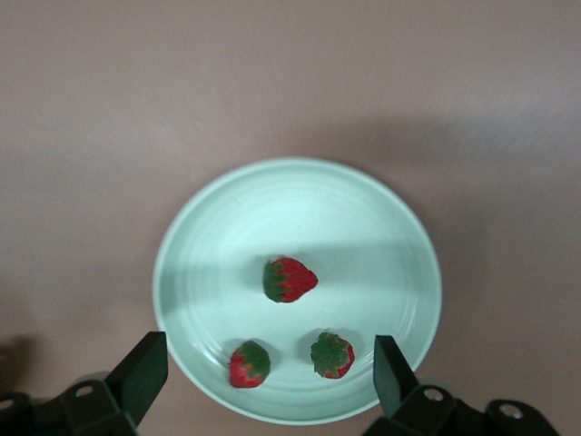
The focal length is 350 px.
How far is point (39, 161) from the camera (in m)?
0.254
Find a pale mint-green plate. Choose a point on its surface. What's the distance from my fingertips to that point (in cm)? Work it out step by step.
Where the fingertips would meet: at (271, 355), depth ≈ 16.4 cm
Pale mint-green plate: at (318, 213), depth ≈ 24.8 cm
Forward = object depth − fingertip depth = 24.8 − 16.4 = 8.4 cm
Right of the fingertips ≈ 2.8 cm
Down from the fingertips ≈ -6.8 cm
Straight-line distance = √(forward² + right² + down²) = √(8.4² + 2.8² + (-6.8)²) = 11.2 cm
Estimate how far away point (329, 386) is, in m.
0.273
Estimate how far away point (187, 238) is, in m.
0.246
